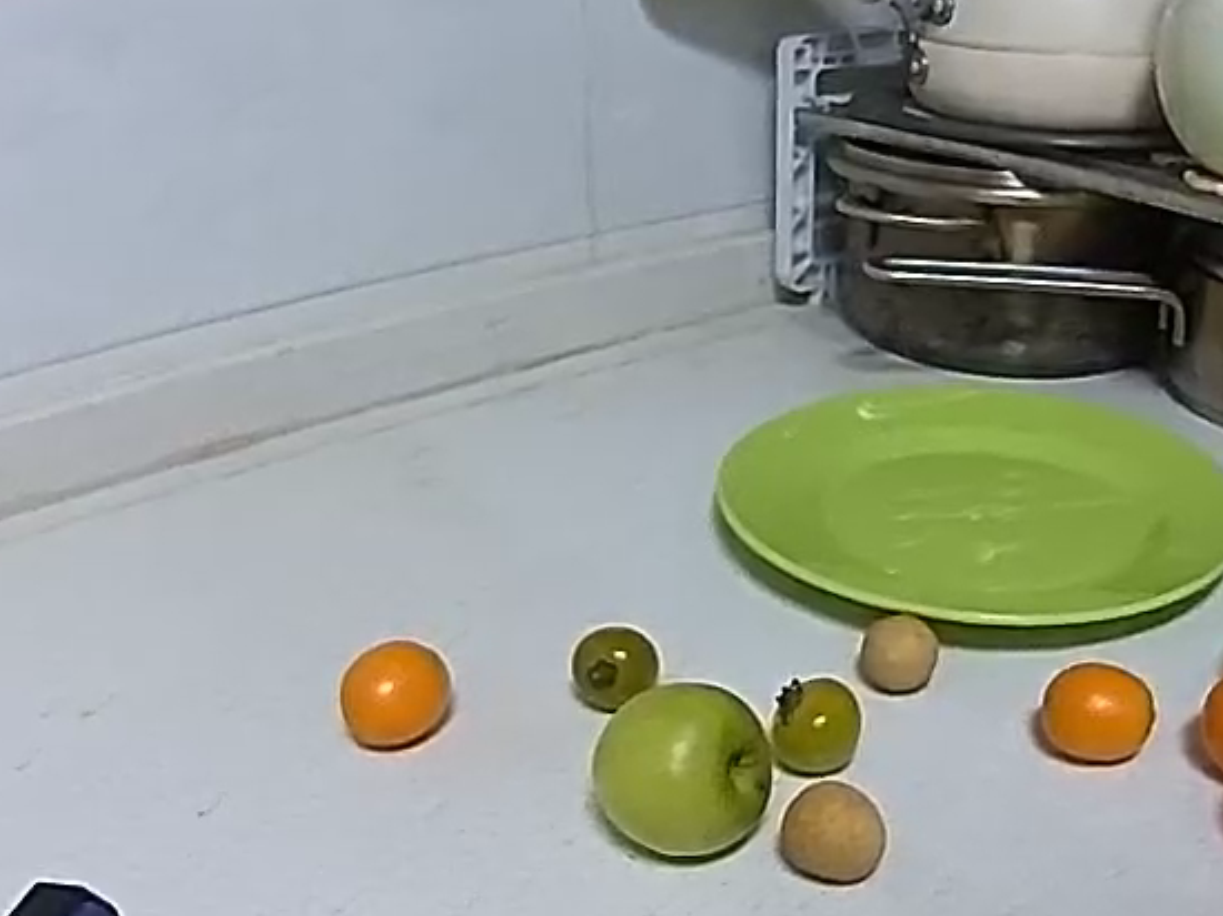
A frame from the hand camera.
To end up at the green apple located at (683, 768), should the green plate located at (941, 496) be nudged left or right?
Left
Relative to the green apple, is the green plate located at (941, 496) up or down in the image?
Up
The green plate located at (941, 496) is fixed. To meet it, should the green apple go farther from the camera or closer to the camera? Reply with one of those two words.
Farther
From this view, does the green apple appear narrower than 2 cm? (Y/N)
N
